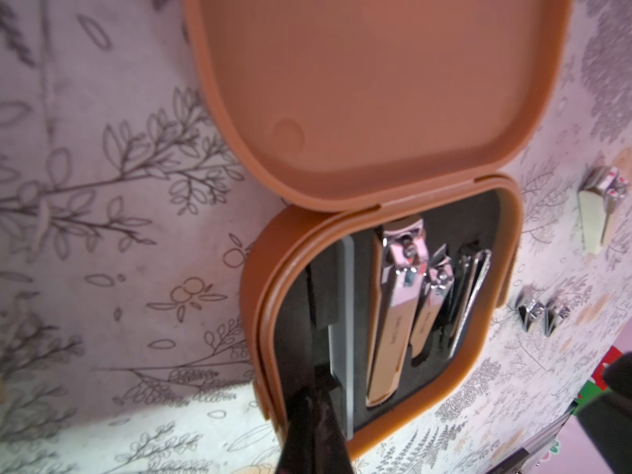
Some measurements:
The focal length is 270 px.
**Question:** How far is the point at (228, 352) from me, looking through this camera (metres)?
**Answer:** 0.082 metres

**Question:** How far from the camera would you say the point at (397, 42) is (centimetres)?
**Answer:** 6.2 centimetres

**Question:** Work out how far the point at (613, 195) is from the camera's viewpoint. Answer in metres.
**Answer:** 0.164 metres

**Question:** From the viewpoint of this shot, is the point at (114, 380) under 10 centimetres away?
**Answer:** Yes

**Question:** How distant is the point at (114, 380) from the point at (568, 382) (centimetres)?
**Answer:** 54.4 centimetres

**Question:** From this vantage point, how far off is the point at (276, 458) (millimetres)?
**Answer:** 117 millimetres

